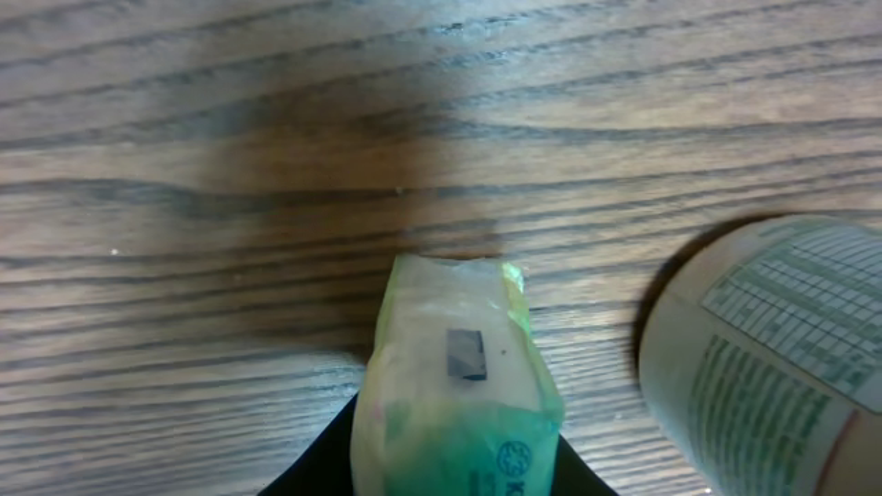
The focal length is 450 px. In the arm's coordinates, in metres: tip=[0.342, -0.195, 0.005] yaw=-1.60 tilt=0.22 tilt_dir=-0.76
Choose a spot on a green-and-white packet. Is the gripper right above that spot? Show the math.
Green-and-white packet: at (462, 372)
Spot straight below the gripper: (430, 371)
Offset right in the picture ≈ -0.001 m
Offset up in the picture ≈ 0.024 m
Picture right, in the arm's axes = (cos(yaw), sin(yaw)) = (cos(-1.60), sin(-1.60)) = (-0.029, -1.000)
Picture up, in the arm's axes = (-sin(yaw), cos(yaw)) = (1.000, -0.029)
Move = offset right × picture right + offset up × picture up = -0.001 × (-0.029, -1.000) + 0.024 × (1.000, -0.029) = (0.024, 0.000) m
Target = tip + move = (0.342, -0.195) + (0.024, 0.000) = (0.366, -0.195) m
Length of the move = √(0.024² + 0.000²) = 0.024 m
Lined up (within 0.02 m)? 0.024 ≥ 0.02, so no
